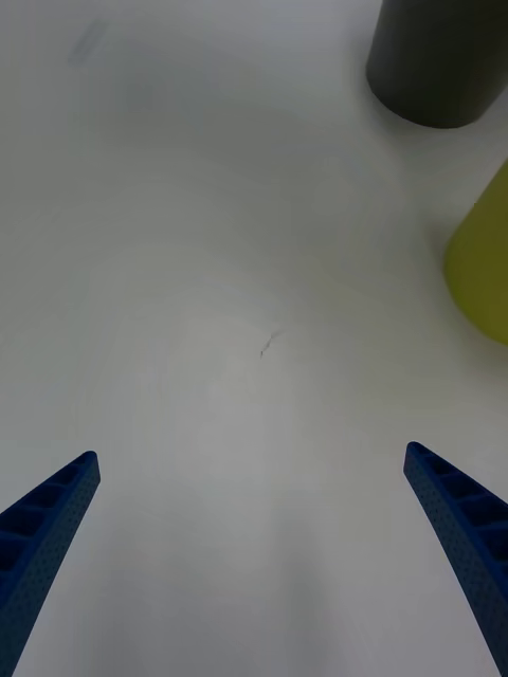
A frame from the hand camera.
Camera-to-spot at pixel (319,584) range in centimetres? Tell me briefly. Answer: That's 29.1cm.
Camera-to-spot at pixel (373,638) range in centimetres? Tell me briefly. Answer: That's 28.3cm.
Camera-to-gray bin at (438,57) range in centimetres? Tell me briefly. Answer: That's 42.0cm.
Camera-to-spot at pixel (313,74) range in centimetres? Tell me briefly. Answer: That's 50.0cm.
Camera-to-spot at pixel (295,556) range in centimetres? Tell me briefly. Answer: That's 29.7cm.
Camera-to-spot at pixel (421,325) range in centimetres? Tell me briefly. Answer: That's 38.8cm.
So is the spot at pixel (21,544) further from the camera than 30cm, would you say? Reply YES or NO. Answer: NO
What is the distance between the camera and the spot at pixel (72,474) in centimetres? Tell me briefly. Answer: It's roughly 14.3cm from the lens.
